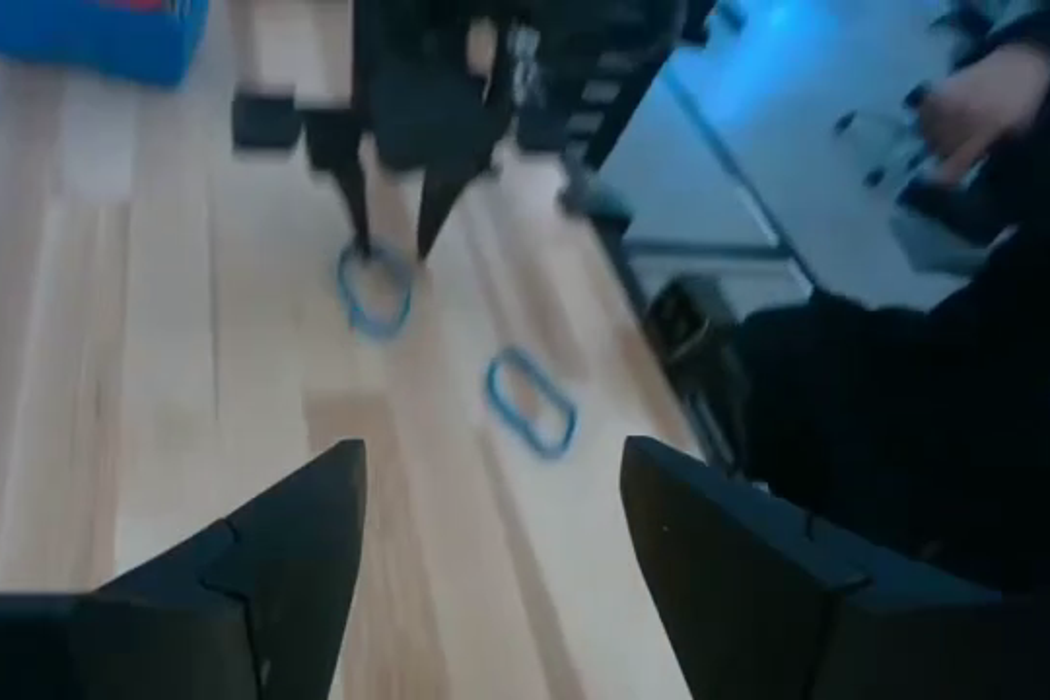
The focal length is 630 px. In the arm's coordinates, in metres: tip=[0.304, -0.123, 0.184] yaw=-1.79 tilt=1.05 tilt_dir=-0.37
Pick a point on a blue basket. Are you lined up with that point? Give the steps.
Blue basket: at (137, 45)
Going straight down, the gripper lands at: (356, 696)
Error right in the image ≈ -0.188 m
Error up in the image ≈ 0.373 m
Image right, in the arm's axes = (cos(yaw), sin(yaw)) = (cos(-1.79), sin(-1.79)) = (-0.217, -0.976)
Image up, in the arm's axes = (-sin(yaw), cos(yaw)) = (0.976, -0.217)
Move = error right × image right + error up × image up = -0.188 × (-0.217, -0.976) + 0.373 × (0.976, -0.217) = (0.405, 0.103) m
New position = tip + move = (0.304, -0.123) + (0.405, 0.103) = (0.709, -0.020) m
Distance to move = √(0.405² + 0.103²) = 0.418 m
Lined up (within 0.02 m)? 0.418 ≥ 0.02, so no
